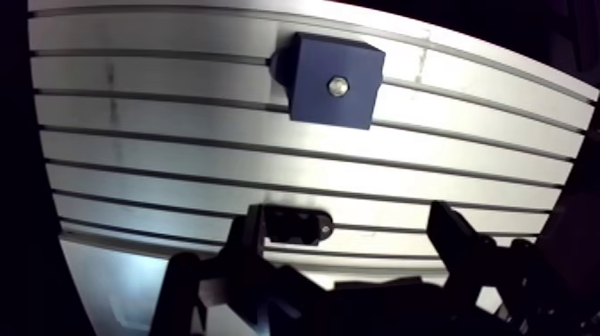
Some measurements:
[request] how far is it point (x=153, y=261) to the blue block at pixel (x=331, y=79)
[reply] 14.0 in
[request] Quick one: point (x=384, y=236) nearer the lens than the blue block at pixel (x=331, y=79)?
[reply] Nope
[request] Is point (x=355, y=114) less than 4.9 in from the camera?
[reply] Nope
